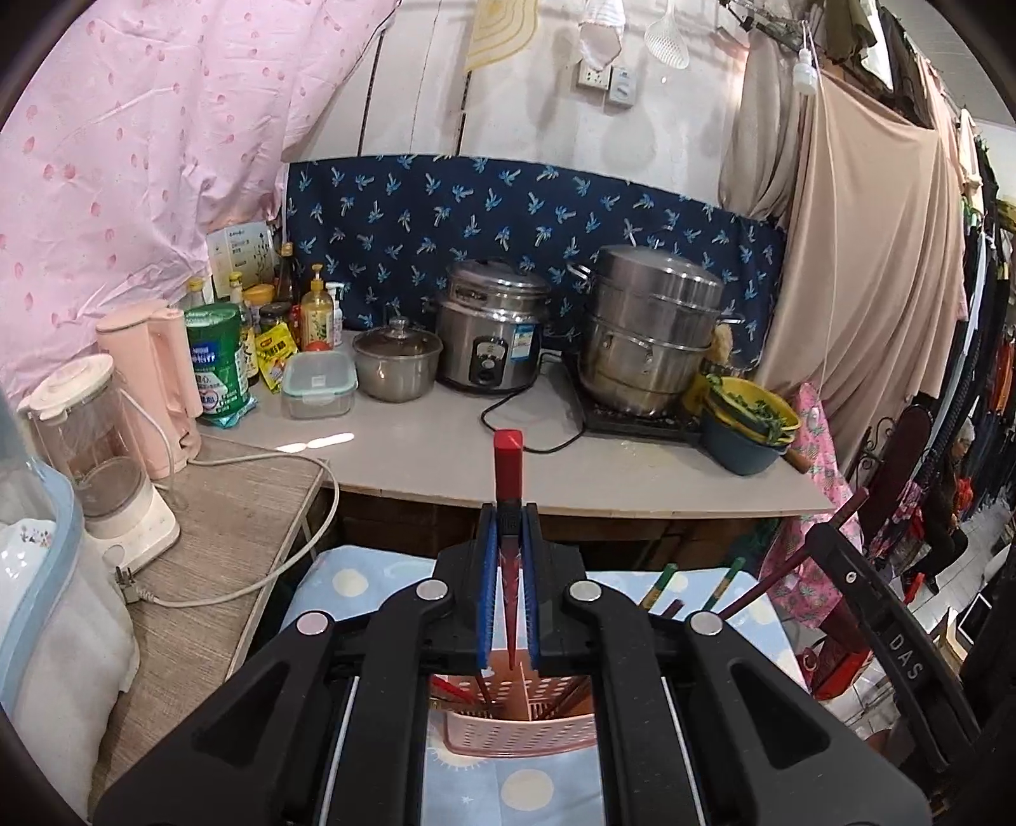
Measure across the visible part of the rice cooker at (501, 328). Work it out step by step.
Physical size: about 22.1 cm
Opposite edges: (437, 319), (541, 334)
Size in pixels = sqrt((541 - 437)^2 + (334 - 319)^2) = 105 px
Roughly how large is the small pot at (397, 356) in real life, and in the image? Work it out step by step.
Physical size: about 17.5 cm
Opposite edges: (355, 367), (440, 352)
Size in pixels = sqrt((440 - 355)^2 + (367 - 352)^2) = 86 px
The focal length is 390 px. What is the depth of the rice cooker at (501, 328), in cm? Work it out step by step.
Distance from the camera = focal length * physical size / size in pixels = 390 * 22.1 / 105 = 82.1 cm
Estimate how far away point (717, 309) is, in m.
0.69
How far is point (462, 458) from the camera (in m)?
0.65
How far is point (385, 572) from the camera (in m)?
0.46
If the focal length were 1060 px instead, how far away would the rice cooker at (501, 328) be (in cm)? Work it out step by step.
Distance from the camera = focal length * physical size / size in pixels = 1060 * 22.1 / 105 = 223.1 cm
